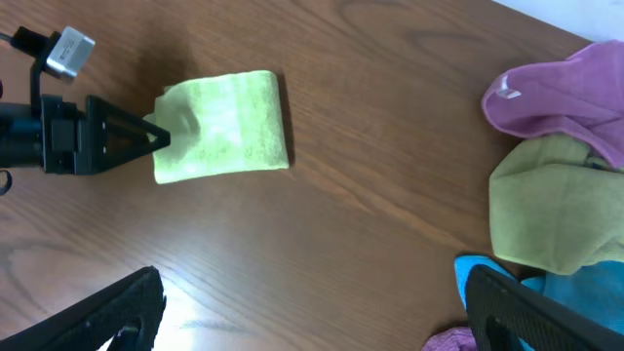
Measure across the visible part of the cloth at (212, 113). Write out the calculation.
Actual size ≈ 11.3 cm
Edge pixels: (208, 78), (221, 173)
Size in the image = sqrt((221 - 208)^2 + (173 - 78)^2) = 96 px
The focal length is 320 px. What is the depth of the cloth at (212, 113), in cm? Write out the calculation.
Distance = focal length * actual size / size in the image = 320 * 11.3 / 96 = 37.7 cm
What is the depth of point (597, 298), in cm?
32.9
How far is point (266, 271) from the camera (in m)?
0.366
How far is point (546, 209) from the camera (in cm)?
35.4
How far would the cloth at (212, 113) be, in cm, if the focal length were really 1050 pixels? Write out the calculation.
Distance = focal length * actual size / size in the image = 1050 * 11.3 / 96 = 123.6 cm
